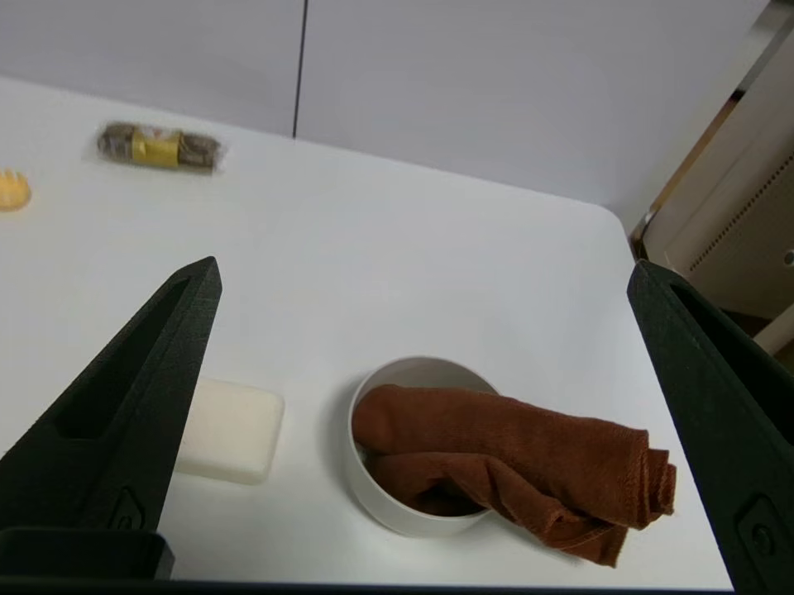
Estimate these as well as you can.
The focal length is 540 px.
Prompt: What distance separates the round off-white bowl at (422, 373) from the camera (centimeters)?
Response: 38.4 cm.

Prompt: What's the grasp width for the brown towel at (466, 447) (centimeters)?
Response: 6.1 cm.

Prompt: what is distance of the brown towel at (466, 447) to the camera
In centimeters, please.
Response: 30.3 cm.

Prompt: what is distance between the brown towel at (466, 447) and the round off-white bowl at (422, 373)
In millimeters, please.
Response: 89 mm.

